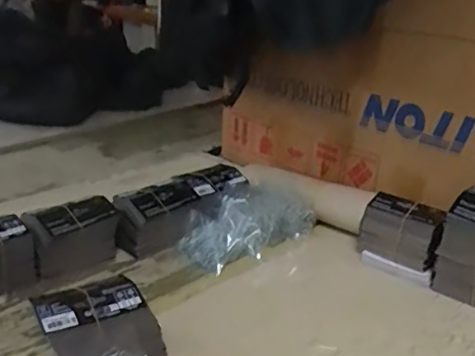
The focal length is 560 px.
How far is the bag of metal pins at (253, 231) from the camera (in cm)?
83.4
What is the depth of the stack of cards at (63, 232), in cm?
74.1
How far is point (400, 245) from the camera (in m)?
0.75
